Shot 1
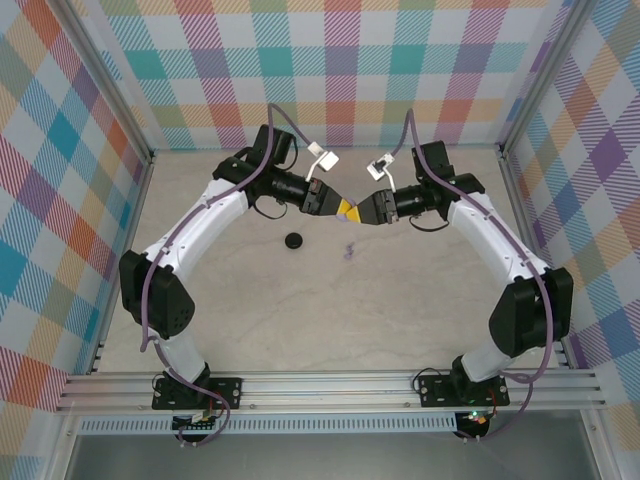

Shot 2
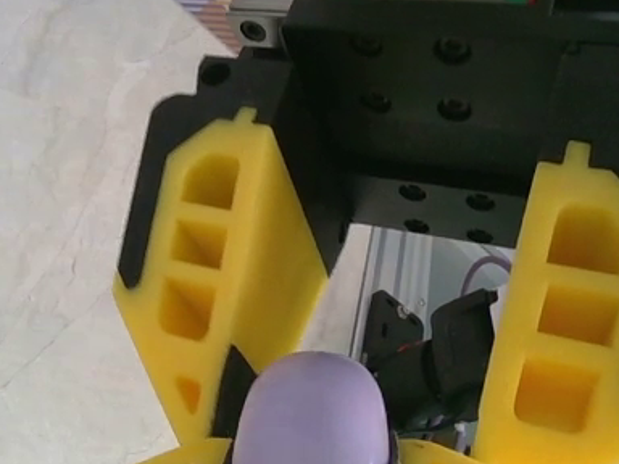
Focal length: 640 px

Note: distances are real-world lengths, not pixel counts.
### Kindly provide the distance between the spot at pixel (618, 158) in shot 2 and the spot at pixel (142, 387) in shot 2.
14.5 inches

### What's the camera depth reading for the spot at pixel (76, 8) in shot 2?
20.1 inches

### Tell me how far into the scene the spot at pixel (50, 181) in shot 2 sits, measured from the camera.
16.8 inches

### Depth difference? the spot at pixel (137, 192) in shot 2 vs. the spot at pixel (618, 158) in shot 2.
1.0 inches

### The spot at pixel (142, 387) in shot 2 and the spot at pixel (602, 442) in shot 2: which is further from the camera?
The spot at pixel (142, 387) in shot 2

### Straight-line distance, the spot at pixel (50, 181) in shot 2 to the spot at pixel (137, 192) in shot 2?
13.4 inches

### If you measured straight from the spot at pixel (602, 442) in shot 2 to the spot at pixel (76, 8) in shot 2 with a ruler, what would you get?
20.7 inches

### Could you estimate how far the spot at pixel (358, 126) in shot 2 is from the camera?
5.5 inches

